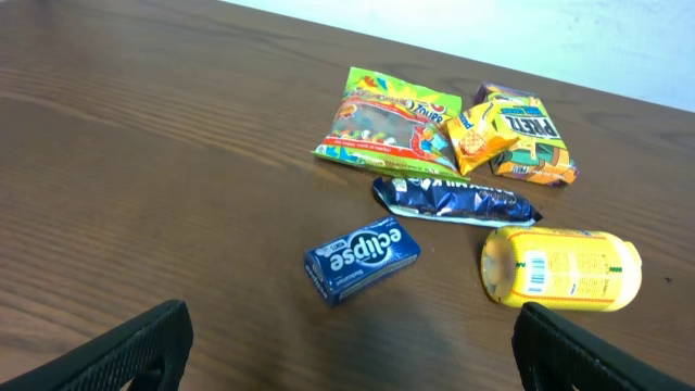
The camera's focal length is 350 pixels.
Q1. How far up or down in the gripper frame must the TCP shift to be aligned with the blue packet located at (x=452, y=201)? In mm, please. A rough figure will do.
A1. Go 64 mm down.

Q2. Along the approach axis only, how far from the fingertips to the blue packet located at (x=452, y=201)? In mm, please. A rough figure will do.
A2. 197 mm in the pointing direction.

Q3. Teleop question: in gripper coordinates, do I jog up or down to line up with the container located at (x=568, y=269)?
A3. Shift down.

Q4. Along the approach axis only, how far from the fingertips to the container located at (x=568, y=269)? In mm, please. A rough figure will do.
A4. 113 mm in the pointing direction.

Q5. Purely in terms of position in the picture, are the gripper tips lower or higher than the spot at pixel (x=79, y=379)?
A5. In the picture, the gripper tips appear higher than the spot at pixel (x=79, y=379).

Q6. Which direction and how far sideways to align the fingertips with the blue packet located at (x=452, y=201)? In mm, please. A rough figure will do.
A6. About 87 mm to the right.

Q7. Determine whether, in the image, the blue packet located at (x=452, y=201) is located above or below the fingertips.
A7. In the image, the blue packet located at (x=452, y=201) is above the fingertips.

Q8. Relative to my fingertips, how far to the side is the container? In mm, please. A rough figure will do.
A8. Roughly 143 mm to the right.

